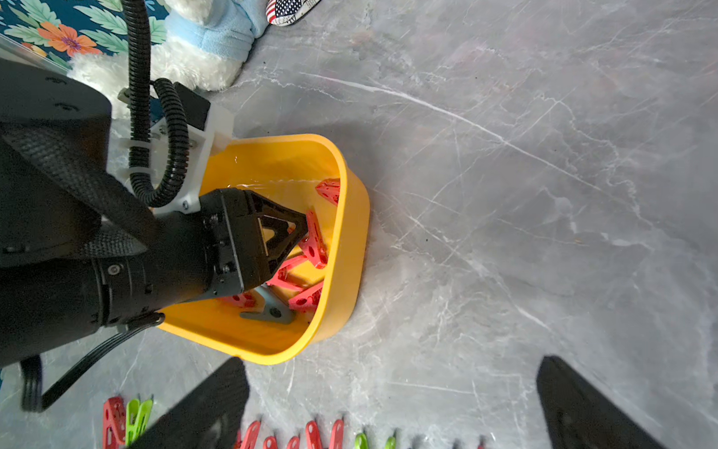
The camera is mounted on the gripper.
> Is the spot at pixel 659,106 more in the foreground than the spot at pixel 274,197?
Yes.
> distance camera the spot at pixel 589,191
19.7 cm.
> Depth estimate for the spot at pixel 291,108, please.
36.6 cm.
